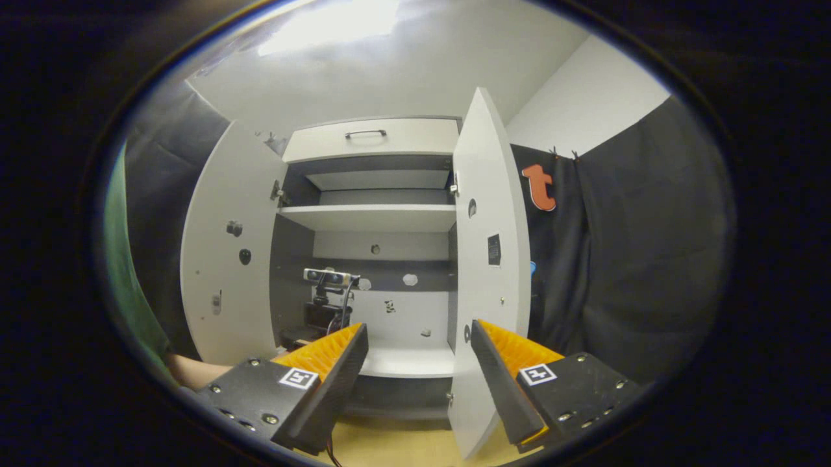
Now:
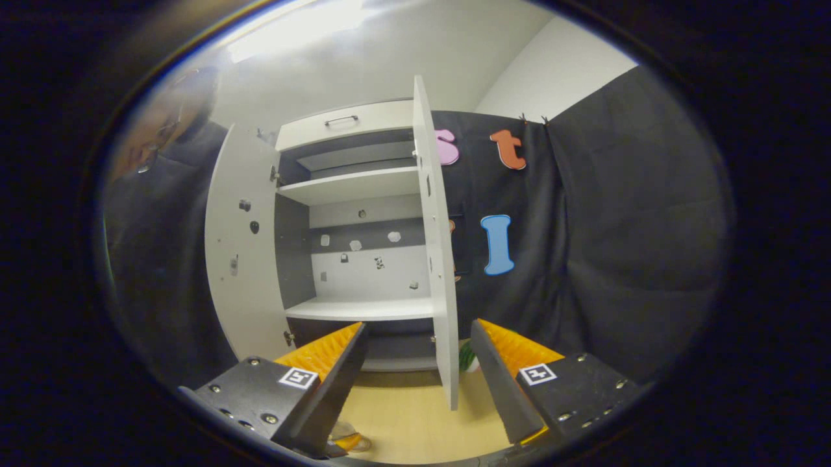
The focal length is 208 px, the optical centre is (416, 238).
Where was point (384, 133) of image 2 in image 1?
[412, 157]
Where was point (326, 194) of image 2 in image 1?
[336, 221]
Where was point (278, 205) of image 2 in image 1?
[278, 230]
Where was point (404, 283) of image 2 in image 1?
[416, 330]
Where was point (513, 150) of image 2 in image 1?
[544, 189]
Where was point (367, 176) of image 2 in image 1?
[392, 209]
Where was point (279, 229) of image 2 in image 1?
[276, 259]
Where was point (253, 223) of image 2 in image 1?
[244, 251]
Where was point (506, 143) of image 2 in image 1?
[538, 180]
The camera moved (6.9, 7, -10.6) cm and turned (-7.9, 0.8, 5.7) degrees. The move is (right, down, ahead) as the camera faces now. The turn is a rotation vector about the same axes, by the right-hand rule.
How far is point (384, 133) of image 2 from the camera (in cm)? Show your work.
Match in image 1: (412, 157)
Lens distortion: too large to triangulate
Depth by eye ≈ 57.8 cm
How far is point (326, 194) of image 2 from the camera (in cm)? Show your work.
Match in image 1: (336, 221)
Lens distortion: too large to triangulate
Depth by eye ≈ 68.4 cm
